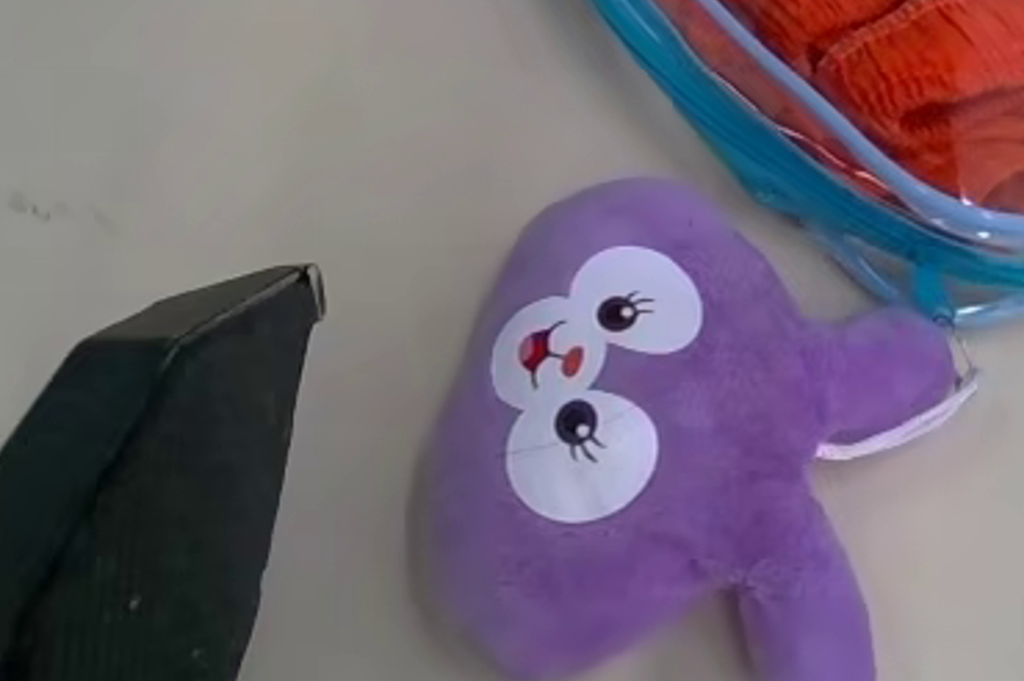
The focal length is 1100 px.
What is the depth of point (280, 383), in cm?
9.4
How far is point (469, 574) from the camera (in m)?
0.190
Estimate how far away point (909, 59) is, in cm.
25.2
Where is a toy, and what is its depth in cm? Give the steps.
Position in the image: (646, 402)
Endpoints: (628, 646), (754, 248)
Size in pixels = sqrt((754 - 628)**2 + (646 - 248)**2) = 417 px
True size ~ 7.7 cm
Distance from the camera = focal length * true size / size in pixels = 1100 * 7.7 / 417 = 20.3 cm
